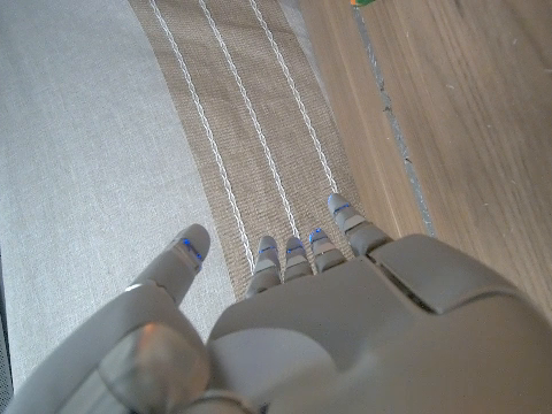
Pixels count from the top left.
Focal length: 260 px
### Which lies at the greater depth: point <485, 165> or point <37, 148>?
Point <37, 148>

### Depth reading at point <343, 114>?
0.478 m

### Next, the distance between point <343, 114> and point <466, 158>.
0.322 m

